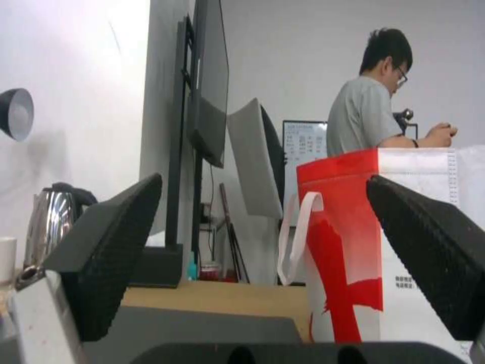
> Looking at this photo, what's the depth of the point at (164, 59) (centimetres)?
That's 108.7 cm.
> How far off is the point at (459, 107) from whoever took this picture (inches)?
About 121.5 in.
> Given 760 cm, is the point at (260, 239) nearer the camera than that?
yep
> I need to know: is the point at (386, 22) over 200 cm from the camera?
yep
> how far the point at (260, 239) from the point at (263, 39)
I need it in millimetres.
About 2023 mm apart.
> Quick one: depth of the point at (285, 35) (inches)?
It's about 129.6 in away.
